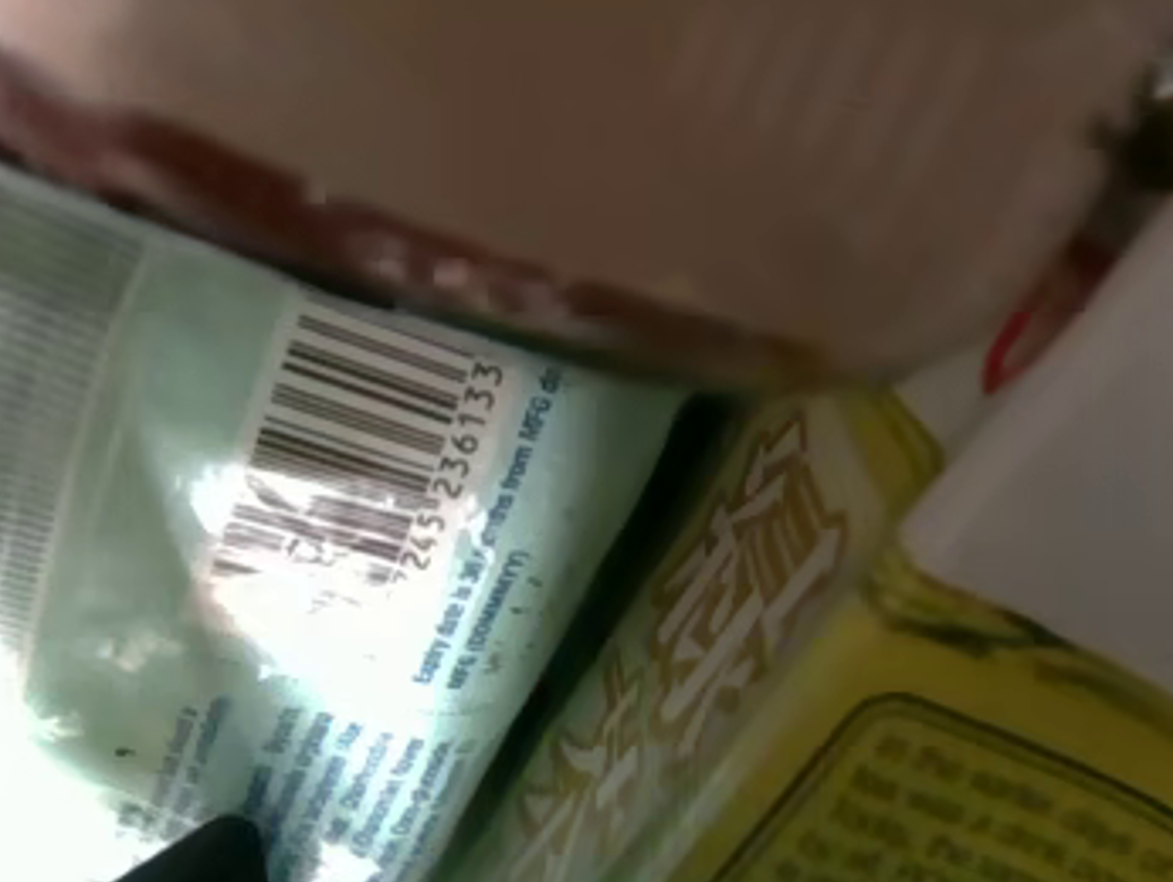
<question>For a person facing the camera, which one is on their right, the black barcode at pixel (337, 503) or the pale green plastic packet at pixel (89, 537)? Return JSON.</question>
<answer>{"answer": "the pale green plastic packet"}</answer>
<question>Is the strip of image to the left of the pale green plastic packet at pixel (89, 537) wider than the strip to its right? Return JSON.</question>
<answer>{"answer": "no"}</answer>
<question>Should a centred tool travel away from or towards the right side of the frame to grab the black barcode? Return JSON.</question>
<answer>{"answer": "away from"}</answer>
